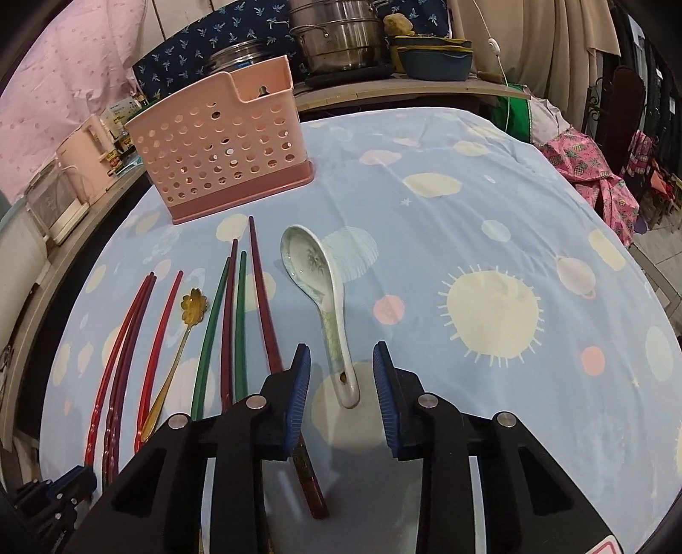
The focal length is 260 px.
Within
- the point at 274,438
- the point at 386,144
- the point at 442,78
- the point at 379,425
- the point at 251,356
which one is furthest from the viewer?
the point at 442,78

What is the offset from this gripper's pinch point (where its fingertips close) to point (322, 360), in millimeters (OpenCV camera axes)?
(-12, 4, 11)

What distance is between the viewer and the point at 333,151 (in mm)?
305

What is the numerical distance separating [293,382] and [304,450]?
1.93 inches

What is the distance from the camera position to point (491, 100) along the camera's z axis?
0.566 metres

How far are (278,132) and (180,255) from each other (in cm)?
15.6

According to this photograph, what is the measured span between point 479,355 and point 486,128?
1.226 ft

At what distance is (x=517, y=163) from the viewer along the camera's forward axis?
0.233 meters

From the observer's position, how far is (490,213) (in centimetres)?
18.5

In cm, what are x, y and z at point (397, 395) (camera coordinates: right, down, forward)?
(1.8, 3.6, 8.2)

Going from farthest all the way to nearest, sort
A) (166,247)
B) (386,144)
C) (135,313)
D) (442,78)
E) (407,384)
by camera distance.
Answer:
(442,78) → (386,144) → (166,247) → (135,313) → (407,384)

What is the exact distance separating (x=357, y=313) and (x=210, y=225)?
195 mm

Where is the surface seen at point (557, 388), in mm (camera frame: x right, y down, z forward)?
(115, 55, 99)

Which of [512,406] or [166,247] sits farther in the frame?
[166,247]

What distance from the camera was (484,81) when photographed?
54.8cm

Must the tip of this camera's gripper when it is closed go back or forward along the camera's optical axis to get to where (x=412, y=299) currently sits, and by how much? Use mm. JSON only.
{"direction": "forward", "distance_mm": 23}

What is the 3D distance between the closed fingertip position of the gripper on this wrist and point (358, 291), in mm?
48

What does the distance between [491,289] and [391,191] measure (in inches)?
4.92

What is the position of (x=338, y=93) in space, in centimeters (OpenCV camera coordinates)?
(-1.0, -47.9, 52.8)

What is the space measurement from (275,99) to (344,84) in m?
0.628

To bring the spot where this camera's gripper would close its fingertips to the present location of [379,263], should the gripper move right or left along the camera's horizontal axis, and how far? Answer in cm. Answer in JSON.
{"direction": "right", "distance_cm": 2.3}

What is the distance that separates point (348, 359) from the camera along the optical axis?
0.132 m

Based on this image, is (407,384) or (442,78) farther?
(442,78)

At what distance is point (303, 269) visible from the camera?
0.178 meters

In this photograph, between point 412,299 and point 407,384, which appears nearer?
point 407,384

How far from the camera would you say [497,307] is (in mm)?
137

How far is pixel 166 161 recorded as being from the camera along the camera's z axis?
0.702ft
